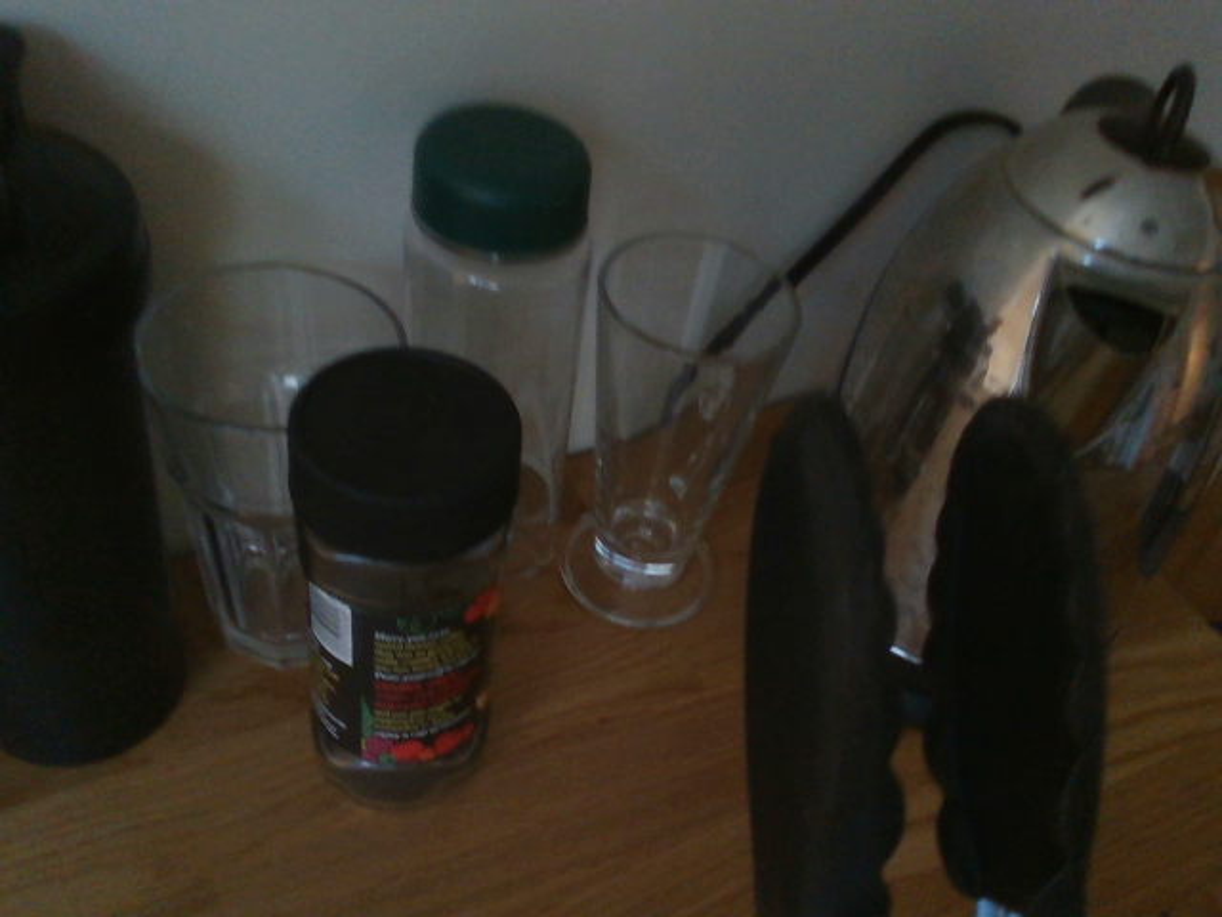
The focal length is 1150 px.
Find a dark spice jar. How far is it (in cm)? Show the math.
Position in the image: (405, 438)
Edges: (308, 576), (497, 576)
Apparent size = 497 − 308 = 189 px
True size ≈ 5.5 cm
Depth = focal length × true size ÷ apparent size = 1150 × 5.5 ÷ 189 = 33.5 cm
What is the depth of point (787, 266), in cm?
55.0
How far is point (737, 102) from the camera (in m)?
0.464
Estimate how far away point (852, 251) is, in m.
0.564
